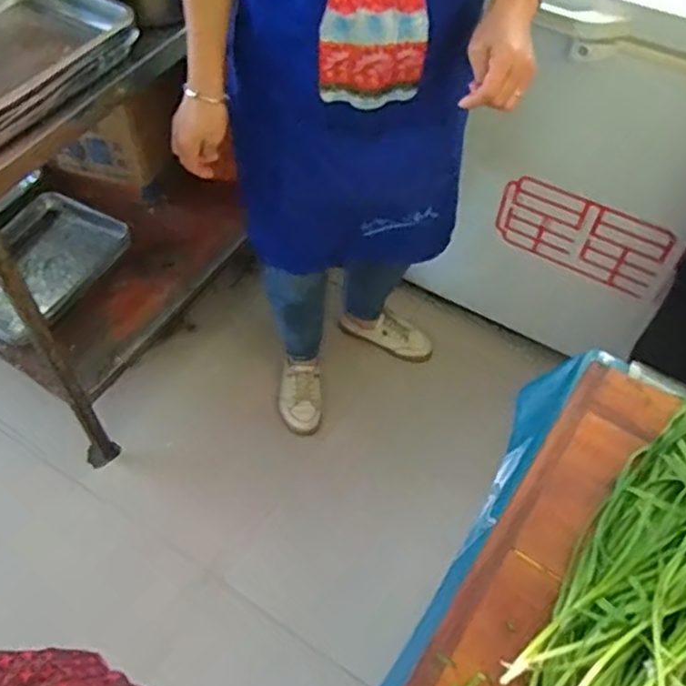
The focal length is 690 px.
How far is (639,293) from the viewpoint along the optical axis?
1.373m

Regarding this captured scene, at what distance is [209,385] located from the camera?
168.6 cm

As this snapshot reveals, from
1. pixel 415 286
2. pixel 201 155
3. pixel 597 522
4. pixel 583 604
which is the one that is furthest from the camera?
pixel 415 286

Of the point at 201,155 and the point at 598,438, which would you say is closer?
the point at 598,438

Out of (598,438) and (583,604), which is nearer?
(583,604)

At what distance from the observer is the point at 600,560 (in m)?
0.603

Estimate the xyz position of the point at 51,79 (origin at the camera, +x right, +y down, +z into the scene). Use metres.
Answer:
(-0.425, -0.381, 0.982)

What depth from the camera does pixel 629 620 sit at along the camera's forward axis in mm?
545

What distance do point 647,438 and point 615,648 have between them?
231 millimetres

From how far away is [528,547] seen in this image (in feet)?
2.053

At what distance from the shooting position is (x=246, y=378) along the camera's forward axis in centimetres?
169.7

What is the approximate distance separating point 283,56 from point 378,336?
81.0 centimetres

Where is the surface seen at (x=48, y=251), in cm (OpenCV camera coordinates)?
(-68.9, -21.1, 157.0)

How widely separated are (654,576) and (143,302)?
3.928 feet

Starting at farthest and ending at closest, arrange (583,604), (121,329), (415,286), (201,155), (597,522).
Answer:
(415,286)
(121,329)
(201,155)
(597,522)
(583,604)

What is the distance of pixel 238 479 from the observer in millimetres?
1647

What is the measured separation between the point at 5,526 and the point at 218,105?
112.8 cm

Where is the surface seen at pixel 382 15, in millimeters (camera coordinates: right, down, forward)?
(45, -390, 833)

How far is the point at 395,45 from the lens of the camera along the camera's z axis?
872 millimetres

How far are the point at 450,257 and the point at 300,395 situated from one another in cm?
48.1

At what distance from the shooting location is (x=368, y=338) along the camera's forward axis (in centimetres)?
163.7

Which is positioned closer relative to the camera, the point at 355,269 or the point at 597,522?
the point at 597,522

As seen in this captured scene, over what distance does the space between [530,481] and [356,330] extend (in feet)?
3.235
